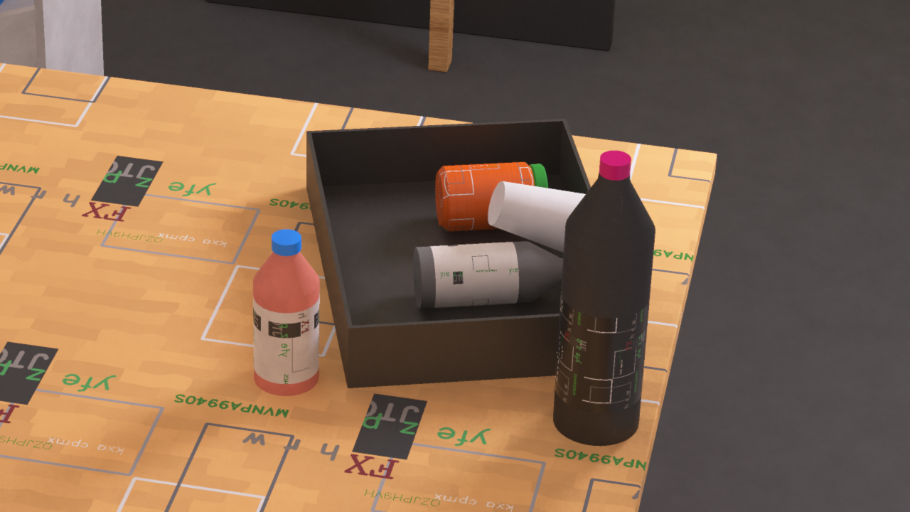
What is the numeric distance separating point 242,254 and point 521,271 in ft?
1.070

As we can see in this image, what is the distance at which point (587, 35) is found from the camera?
16.020 feet

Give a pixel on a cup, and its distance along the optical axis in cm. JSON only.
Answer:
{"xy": [532, 212], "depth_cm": 297.7}

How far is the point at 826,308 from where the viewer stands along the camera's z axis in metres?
4.230

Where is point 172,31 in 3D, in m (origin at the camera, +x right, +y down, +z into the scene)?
(-0.498, -0.395, 4.903)

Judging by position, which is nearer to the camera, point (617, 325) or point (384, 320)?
point (617, 325)

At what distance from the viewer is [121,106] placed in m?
3.345

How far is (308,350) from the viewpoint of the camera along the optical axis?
2.837 metres

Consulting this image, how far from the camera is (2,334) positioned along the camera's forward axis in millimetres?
2932

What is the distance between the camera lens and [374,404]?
2.848m

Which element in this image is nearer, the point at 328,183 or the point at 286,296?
the point at 286,296

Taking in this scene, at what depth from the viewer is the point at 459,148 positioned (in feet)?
10.498

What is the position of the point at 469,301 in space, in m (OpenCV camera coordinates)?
(0.016, 0.048, 2.973)

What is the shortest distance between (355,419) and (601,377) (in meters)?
0.260

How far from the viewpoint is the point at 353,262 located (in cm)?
306.7

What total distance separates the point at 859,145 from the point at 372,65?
2.791 ft

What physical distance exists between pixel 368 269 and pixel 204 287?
0.596 feet

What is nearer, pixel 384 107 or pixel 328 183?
pixel 328 183
